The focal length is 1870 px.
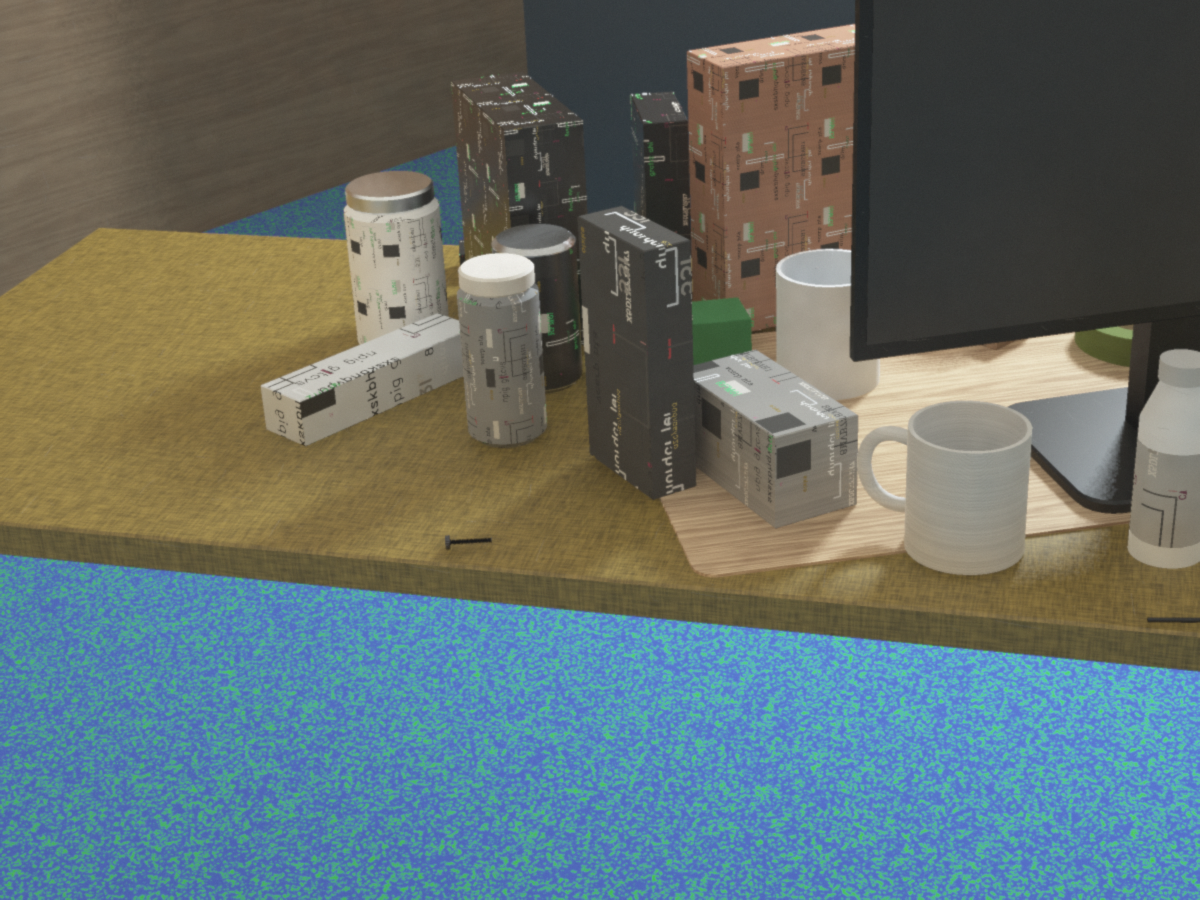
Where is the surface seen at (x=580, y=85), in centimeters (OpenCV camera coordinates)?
(-3.1, -57.9, 296.7)

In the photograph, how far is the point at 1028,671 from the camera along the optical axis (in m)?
2.202

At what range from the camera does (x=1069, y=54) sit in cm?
119.8

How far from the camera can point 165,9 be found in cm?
353.7

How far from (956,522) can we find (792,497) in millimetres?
124

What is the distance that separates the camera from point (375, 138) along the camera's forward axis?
13.170 ft

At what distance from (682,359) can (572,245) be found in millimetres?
211

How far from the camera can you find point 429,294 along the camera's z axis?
60.89 inches

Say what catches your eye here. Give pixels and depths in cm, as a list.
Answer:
- jar [394, 251]: 151.8 cm

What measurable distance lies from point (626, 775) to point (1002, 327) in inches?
36.58

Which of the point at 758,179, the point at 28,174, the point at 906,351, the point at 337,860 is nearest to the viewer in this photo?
the point at 906,351

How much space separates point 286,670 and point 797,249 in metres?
0.999

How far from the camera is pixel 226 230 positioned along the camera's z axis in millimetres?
3746

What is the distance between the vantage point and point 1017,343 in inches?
60.21

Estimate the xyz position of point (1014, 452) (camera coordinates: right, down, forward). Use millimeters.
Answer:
(259, 2, 1170)

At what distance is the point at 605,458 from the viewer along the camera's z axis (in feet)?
4.457

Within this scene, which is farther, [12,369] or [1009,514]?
[12,369]

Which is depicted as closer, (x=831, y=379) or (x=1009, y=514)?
(x=1009, y=514)
